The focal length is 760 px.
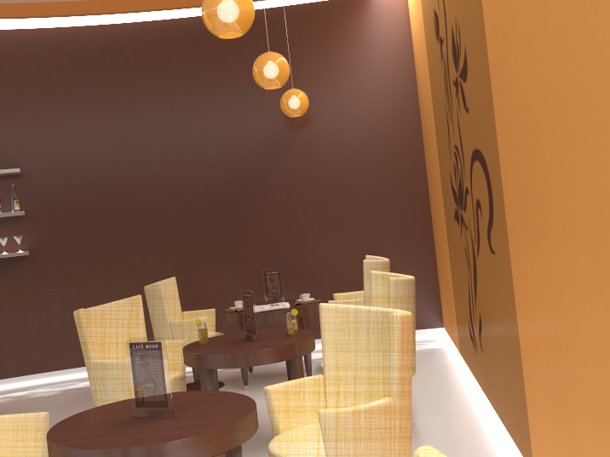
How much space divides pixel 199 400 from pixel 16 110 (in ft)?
18.5

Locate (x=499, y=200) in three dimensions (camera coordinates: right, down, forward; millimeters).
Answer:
(961, -140, 3772)

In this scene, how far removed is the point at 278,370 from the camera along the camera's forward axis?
24.1 ft

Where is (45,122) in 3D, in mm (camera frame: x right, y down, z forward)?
(-2800, -1150, 8043)

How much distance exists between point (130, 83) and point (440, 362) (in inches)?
174

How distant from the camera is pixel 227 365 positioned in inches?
180

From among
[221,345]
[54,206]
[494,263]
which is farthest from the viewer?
[54,206]

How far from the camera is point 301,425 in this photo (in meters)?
3.61

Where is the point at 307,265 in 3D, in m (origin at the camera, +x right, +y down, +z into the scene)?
(0.02, 0.40, 8.34)

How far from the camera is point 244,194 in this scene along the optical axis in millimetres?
8339

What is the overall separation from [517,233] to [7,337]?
20.2 feet

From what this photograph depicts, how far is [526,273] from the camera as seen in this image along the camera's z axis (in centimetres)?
329

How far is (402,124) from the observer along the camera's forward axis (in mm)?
8247

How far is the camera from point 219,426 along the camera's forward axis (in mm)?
2910

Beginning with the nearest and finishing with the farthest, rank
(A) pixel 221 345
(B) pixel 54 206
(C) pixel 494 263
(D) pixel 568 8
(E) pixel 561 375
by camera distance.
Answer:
(D) pixel 568 8, (E) pixel 561 375, (C) pixel 494 263, (A) pixel 221 345, (B) pixel 54 206

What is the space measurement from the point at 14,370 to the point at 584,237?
696cm

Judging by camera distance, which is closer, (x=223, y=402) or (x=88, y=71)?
(x=223, y=402)

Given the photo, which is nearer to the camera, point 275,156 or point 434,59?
point 434,59

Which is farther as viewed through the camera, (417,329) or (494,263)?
(417,329)

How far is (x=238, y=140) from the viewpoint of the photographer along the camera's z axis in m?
8.32

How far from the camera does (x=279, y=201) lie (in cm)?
834

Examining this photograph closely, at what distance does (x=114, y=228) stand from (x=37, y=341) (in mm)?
1452

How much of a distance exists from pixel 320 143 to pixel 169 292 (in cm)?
241
